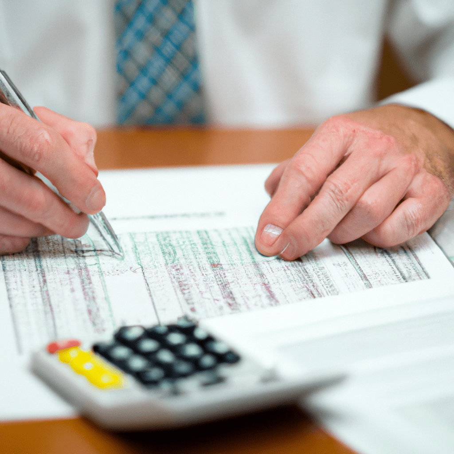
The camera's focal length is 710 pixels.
From the camera's viewpoint, the farther of point column 133, row 249 and point column 72, row 358 is point column 133, row 249.
Comparing the calculator with point column 60, row 161, the nearer to the camera is the calculator.
As for the calculator keypad and point column 331, row 210, the farther away is point column 331, row 210.
